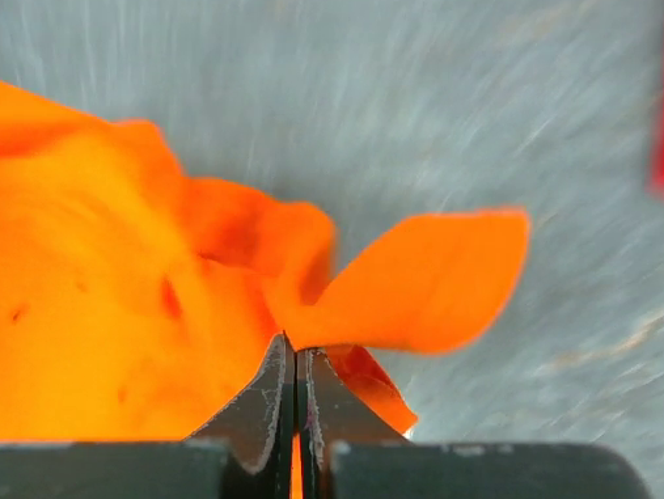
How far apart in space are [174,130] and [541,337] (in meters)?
0.33

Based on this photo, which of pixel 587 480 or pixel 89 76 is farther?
pixel 89 76

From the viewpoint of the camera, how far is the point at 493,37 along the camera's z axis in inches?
17.21

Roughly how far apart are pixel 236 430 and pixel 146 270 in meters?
0.22

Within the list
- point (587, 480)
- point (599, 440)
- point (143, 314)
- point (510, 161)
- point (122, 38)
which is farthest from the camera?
point (122, 38)

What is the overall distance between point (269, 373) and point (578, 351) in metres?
0.34

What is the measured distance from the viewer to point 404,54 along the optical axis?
1.426ft

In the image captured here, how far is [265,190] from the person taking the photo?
0.41 meters

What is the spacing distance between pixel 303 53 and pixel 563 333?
0.30m

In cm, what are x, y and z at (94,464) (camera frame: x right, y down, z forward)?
(-1.5, 1.4, 3.2)

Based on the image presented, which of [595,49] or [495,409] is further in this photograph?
[595,49]

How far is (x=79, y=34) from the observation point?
1.456 feet

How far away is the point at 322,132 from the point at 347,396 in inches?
13.65

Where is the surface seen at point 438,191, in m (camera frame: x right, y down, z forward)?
(0.083, -0.045, 0.409)

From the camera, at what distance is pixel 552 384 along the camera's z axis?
377 mm

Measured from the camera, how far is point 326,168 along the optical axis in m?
0.41

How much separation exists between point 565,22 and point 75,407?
46.7cm

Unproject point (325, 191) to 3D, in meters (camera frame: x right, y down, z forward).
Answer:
(-0.006, -0.045, 0.410)

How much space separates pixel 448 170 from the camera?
41.3cm

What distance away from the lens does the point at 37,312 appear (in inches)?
11.42

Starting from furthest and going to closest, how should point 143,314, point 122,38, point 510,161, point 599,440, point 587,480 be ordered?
point 122,38 → point 510,161 → point 599,440 → point 143,314 → point 587,480

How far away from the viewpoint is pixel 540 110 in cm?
42.3

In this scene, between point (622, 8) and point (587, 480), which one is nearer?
point (587, 480)
